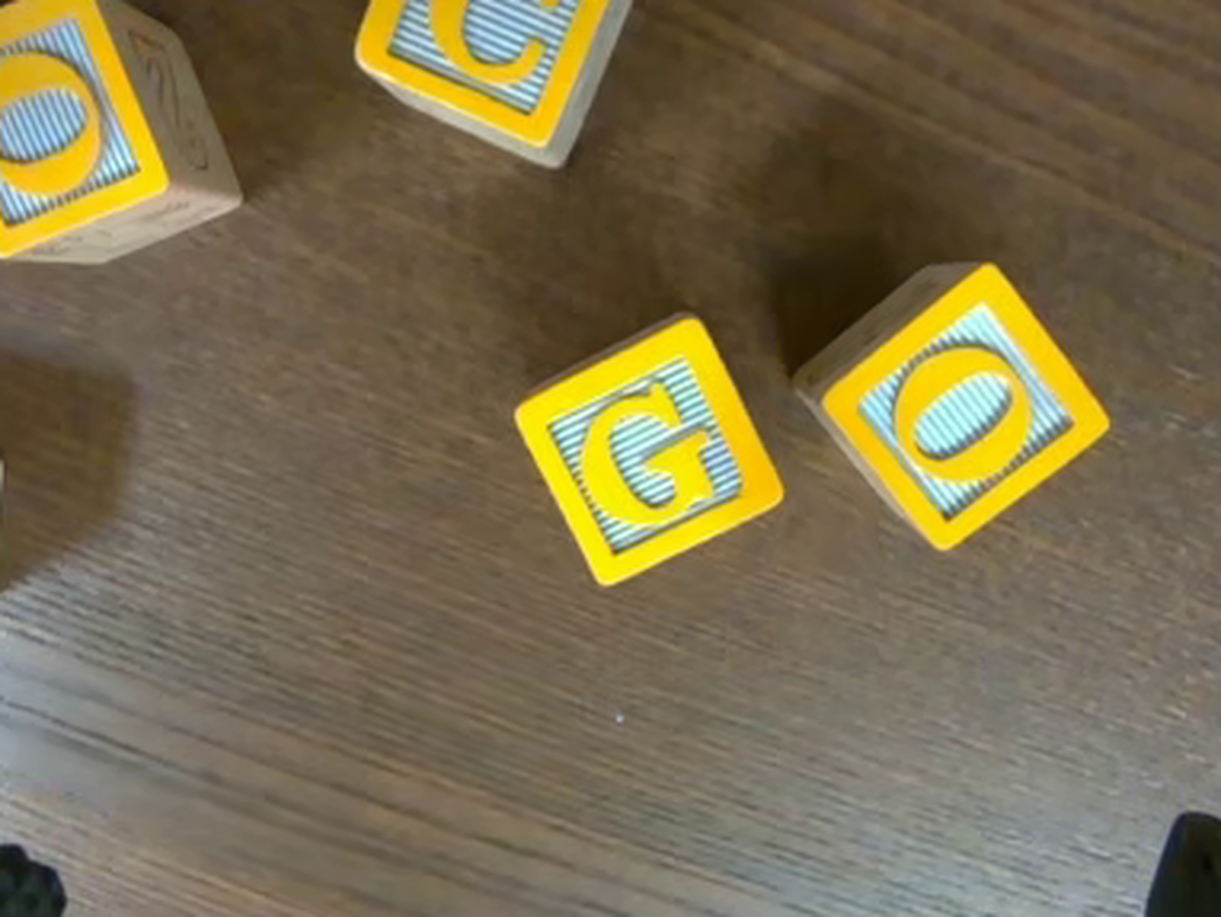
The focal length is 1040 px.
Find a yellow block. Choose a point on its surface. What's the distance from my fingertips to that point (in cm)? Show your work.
Where the fingertips would meet: pixel (562, 899), depth ~ 9.5 cm
Yellow block: pixel (640, 432), depth ~ 15.1 cm
Forward = object depth - fingertip depth = 15.1 - 9.5 = 5.6 cm
Right of the fingertips ~ 1.1 cm
Down from the fingertips ~ -4.8 cm
Straight-line distance = sqrt(forward**2 + right**2 + down**2) = sqrt(5.6**2 + 1.1**2 + (-4.8)**2) = 7.5 cm
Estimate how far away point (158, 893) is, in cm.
20.9
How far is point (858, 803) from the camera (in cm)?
19.5
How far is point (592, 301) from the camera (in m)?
0.176
